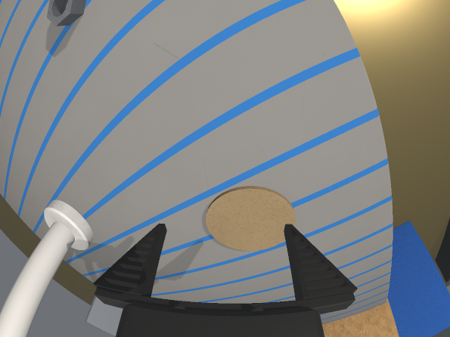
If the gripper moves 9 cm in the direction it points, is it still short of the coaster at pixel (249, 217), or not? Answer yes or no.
No.
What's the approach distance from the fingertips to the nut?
Only counting the approach direction, the nut is forward of the fingertip plane by 5.7 cm.
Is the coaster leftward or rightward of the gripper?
Horizontally, the coaster is offset from the gripper to the right.
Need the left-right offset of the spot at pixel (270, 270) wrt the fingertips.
With respect to the gripper tips, the lateral displacement of the spot at pixel (270, 270) is 5.4 cm to the right.
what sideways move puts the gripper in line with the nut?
The lateral move that lines the hand up with the nut is 12.2 cm to the left.
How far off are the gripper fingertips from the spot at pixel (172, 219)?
Straight-line range from the fingertips to the spot at pixel (172, 219): 10.4 cm.
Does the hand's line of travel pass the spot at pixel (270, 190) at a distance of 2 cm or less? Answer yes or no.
No.
